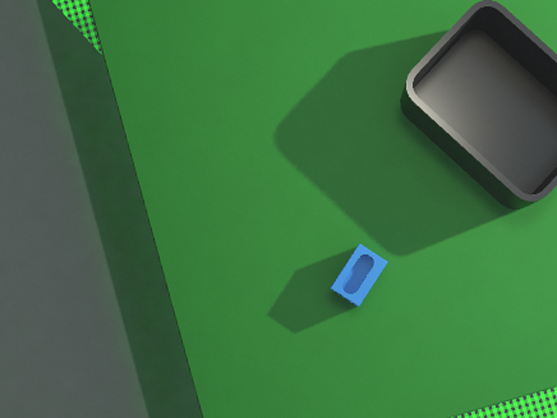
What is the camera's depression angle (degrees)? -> 82
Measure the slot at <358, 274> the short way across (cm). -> 2
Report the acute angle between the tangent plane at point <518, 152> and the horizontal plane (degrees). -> 0
